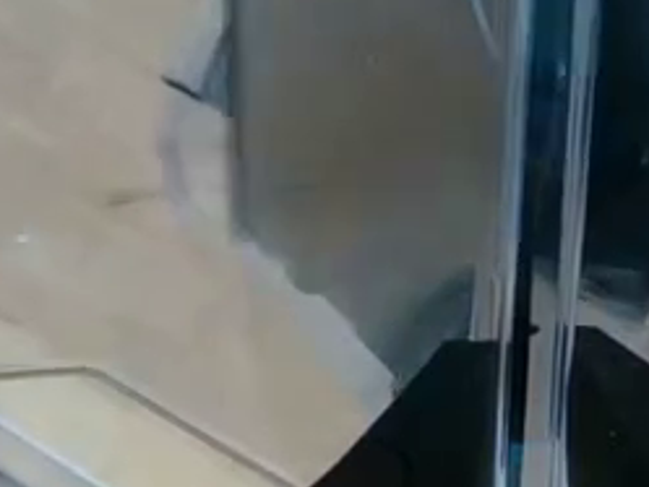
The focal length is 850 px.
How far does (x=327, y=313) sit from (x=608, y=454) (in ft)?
0.53

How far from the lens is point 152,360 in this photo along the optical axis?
26.9 centimetres

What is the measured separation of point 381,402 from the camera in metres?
0.24

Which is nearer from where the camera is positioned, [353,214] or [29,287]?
[353,214]

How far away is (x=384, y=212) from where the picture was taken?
229 mm

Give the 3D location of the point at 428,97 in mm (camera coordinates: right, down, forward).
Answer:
(27, -38, 218)

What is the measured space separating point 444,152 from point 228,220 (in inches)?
2.70

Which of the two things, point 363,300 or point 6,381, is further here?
point 6,381

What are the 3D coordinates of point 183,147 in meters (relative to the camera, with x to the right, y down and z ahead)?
(-0.039, -0.028, 0.254)

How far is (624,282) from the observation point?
0.664ft

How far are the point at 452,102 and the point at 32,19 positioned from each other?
0.450 feet

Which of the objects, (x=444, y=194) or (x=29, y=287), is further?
(x=29, y=287)

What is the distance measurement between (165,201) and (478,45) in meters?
0.10

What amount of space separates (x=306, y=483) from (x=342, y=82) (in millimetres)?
115

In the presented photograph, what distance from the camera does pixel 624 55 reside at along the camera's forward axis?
0.639ft

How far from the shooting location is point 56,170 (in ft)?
0.90

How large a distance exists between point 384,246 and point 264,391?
5.8 centimetres

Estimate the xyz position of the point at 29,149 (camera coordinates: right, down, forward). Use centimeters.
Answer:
(-9.0, -2.9, 27.9)

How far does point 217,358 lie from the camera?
25.8 centimetres

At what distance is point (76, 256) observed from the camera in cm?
27.6

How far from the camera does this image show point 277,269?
0.25 m
